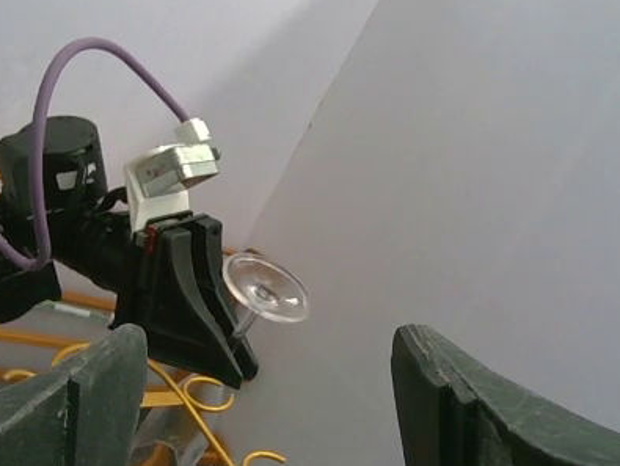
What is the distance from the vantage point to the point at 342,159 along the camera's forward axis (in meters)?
0.939

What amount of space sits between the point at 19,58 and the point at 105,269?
35.8cm

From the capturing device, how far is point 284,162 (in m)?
0.992

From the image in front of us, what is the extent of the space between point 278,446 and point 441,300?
1.074ft

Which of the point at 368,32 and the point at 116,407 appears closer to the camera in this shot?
the point at 116,407

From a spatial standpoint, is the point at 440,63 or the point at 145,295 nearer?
the point at 145,295

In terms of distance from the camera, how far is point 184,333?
17.27 inches

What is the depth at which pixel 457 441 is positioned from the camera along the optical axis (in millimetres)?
98

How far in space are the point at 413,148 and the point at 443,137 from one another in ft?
0.147

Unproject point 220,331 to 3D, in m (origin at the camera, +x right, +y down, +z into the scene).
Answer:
(-0.065, 0.072, 0.442)

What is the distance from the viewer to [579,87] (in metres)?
0.751

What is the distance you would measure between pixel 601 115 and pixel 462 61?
206mm

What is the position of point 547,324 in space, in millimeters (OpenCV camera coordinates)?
(277, 107, 717)

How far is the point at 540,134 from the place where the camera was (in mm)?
768

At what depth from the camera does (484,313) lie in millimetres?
764

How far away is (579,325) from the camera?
2.283 ft

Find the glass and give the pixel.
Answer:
(267, 287)

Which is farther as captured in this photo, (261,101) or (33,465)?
(261,101)
